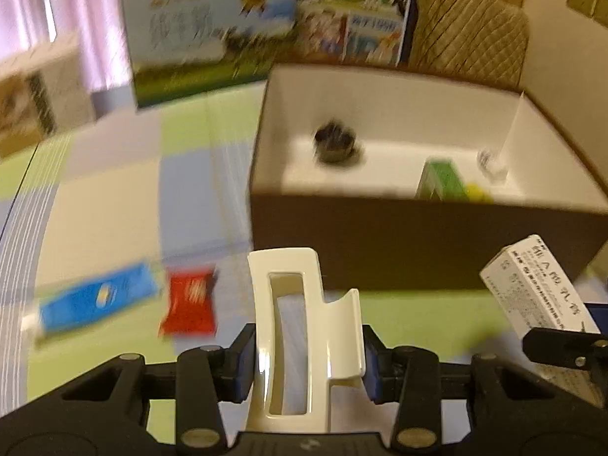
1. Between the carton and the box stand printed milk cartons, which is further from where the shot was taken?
box stand printed milk cartons
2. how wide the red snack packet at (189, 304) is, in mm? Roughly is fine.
39
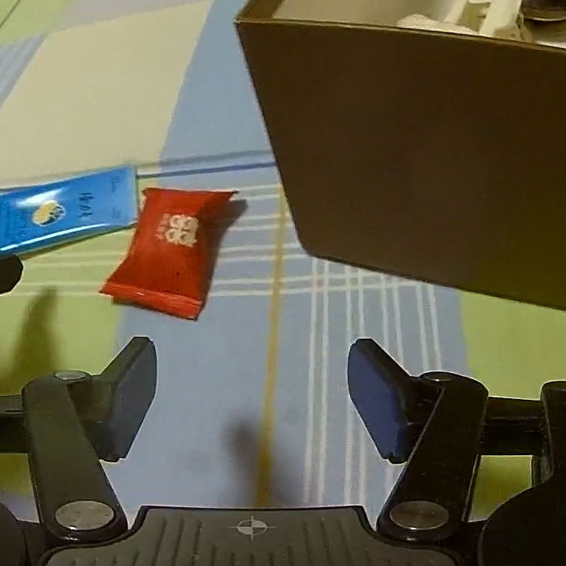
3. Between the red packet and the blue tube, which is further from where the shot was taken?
blue tube
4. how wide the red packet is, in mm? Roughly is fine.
38
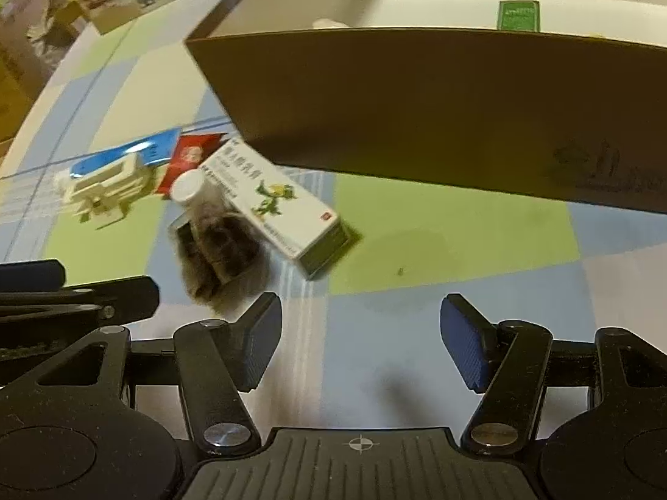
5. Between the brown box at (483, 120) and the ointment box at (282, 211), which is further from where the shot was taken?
ointment box
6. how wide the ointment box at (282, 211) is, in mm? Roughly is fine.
38
